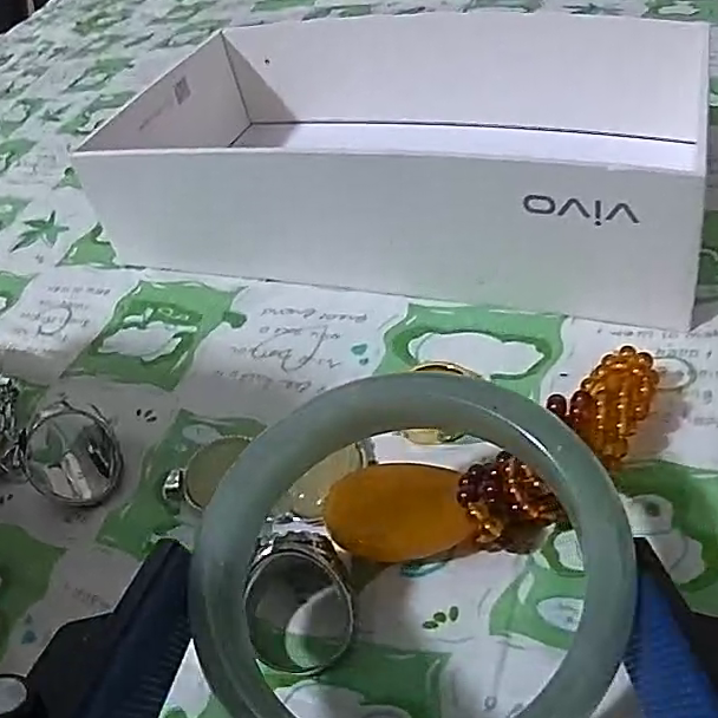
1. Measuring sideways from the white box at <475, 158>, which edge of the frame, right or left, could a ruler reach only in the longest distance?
Left
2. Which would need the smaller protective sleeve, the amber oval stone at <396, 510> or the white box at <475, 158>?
The amber oval stone
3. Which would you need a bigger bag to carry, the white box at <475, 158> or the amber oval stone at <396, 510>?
The white box
